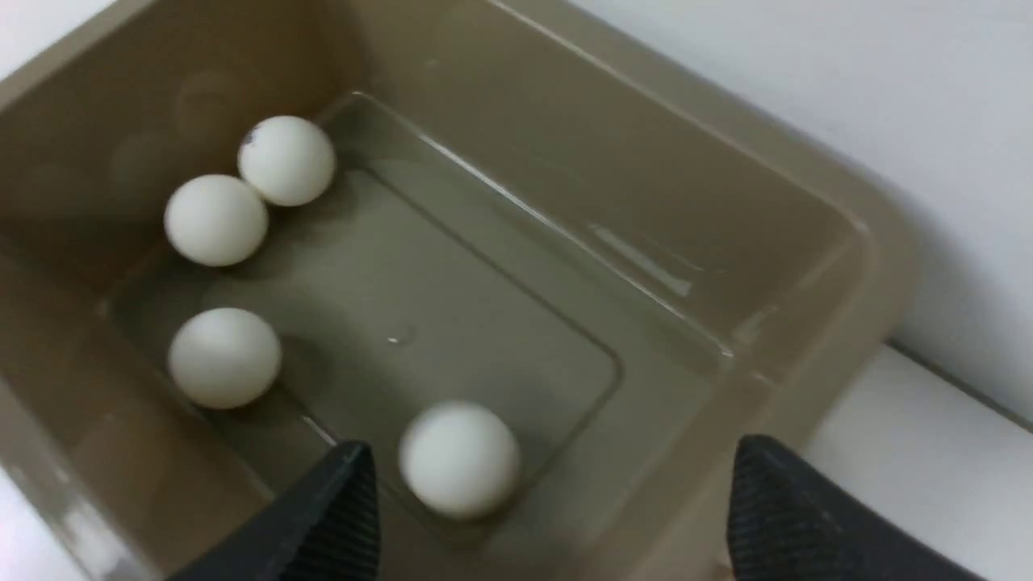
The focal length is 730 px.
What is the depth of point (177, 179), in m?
0.338
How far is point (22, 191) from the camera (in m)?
0.291
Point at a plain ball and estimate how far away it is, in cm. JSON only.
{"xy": [461, 449], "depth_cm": 26.2}
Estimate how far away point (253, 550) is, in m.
0.084
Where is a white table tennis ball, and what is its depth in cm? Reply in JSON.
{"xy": [285, 156], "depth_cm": 32.7}
